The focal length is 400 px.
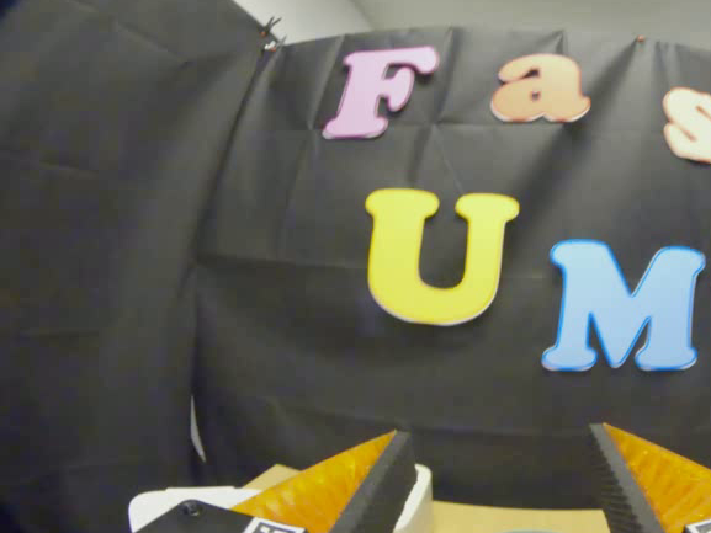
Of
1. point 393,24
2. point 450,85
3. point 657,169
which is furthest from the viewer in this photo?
point 393,24

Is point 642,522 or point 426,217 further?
point 426,217

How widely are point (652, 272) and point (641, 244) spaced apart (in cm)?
7.8

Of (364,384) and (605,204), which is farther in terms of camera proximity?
(364,384)

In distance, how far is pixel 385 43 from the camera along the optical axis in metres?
1.057

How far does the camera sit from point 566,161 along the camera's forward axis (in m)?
0.776

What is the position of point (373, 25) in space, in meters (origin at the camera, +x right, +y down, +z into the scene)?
(-0.046, -2.070, 2.511)

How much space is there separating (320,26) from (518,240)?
6.924ft

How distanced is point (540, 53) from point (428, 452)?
121.2 cm

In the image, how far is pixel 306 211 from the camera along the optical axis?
1.028m

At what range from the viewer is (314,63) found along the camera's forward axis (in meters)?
1.146

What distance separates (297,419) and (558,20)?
279.7 cm

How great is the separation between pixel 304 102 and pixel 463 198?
631 mm

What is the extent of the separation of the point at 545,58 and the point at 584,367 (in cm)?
90.8

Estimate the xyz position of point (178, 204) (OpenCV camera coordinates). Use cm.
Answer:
(-52.1, -18.6, 103.2)

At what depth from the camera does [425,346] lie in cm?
85.8

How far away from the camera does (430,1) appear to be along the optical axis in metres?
2.128

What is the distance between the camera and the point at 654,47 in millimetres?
674

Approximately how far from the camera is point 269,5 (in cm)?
158.6

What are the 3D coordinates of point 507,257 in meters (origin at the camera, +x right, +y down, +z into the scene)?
(0.330, -0.022, 0.812)

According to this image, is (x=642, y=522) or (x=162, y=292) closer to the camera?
(x=642, y=522)

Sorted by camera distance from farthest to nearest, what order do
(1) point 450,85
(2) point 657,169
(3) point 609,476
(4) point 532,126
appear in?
(1) point 450,85
(4) point 532,126
(2) point 657,169
(3) point 609,476

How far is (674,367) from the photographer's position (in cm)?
61.0
